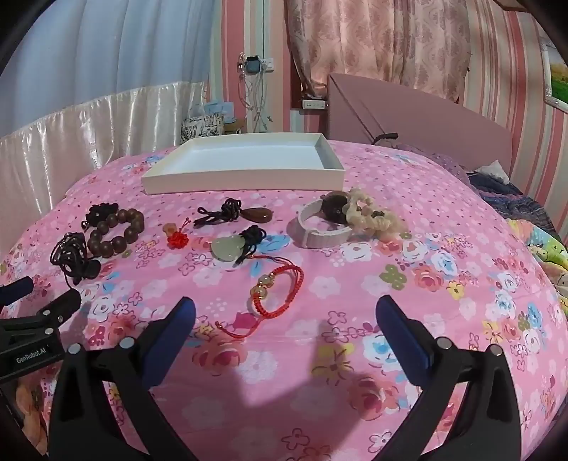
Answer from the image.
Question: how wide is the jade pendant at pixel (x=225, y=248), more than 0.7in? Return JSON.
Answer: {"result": true}

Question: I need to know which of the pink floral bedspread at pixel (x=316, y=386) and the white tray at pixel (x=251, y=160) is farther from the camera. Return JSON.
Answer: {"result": "white tray"}

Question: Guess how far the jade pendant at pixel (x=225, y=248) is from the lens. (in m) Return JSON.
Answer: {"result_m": 0.213}

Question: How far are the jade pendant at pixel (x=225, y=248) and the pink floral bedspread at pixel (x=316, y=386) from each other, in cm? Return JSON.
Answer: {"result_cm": 15.2}

